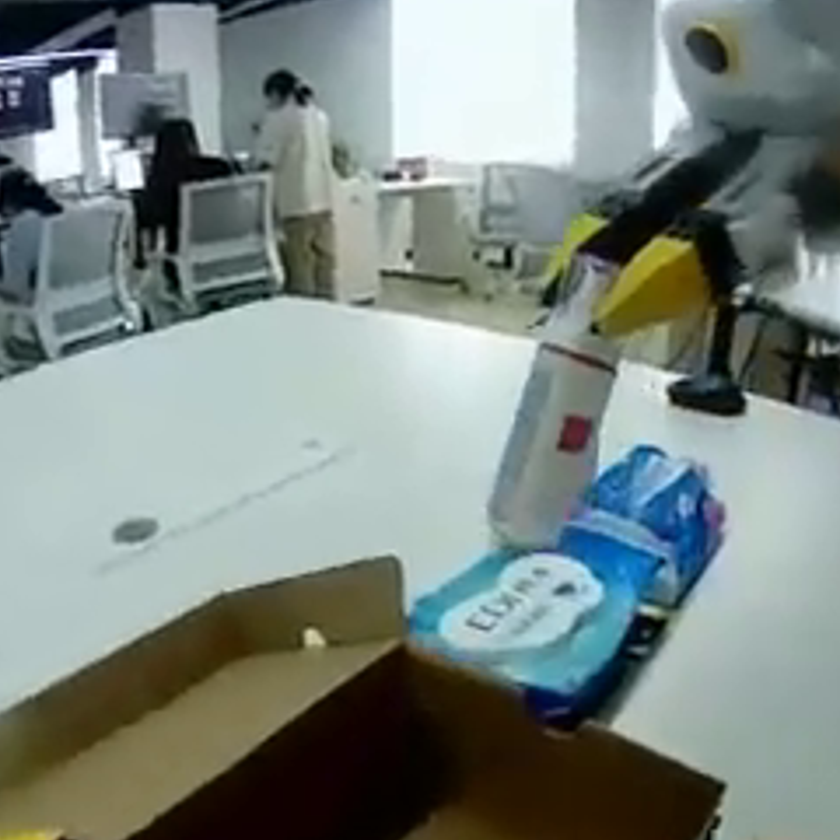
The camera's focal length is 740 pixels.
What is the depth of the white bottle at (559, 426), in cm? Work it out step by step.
Real size ~ 11.9 cm
Edges: (522, 547), (610, 266)
Apparent size = sqrt((610 - 522)**2 + (547 - 266)**2) = 294 px
Depth = focal length * real size / apparent size = 740 * 11.9 / 294 = 30.0 cm
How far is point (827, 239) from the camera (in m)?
0.27
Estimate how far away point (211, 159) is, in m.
2.97
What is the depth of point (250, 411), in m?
0.82
